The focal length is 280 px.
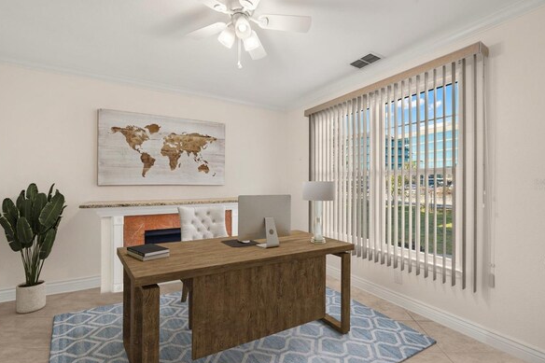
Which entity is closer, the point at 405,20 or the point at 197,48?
the point at 405,20

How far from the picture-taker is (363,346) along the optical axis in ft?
7.29

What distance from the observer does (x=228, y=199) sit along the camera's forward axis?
13.4 ft

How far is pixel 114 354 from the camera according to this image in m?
2.09

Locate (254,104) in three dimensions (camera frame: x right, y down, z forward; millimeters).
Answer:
(-301, -1258, 4668)

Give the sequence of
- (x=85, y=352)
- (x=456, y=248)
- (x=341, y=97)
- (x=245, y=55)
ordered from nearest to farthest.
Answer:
(x=85, y=352) < (x=456, y=248) < (x=245, y=55) < (x=341, y=97)

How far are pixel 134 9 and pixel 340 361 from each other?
3.05 meters

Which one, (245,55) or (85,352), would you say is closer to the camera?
(85,352)

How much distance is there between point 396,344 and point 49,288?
3.69 meters

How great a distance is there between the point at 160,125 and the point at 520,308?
4167 millimetres

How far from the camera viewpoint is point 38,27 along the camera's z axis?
2436mm

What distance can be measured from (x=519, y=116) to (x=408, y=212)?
1.18 meters

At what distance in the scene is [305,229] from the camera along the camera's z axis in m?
4.39

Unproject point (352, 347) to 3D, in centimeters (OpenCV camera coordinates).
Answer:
(62, 130, 221)

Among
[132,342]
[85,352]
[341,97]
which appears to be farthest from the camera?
[341,97]

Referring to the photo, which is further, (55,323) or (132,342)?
(55,323)

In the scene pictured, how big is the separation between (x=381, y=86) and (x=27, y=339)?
4.03 metres

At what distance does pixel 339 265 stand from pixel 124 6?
3630 mm

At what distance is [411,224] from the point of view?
282 centimetres

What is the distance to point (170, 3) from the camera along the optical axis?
2113 mm

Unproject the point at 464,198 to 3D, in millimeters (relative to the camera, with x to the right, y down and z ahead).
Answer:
(1628, 143, 2422)

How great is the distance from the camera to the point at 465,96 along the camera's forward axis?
7.98ft

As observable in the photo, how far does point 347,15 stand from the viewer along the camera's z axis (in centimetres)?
226
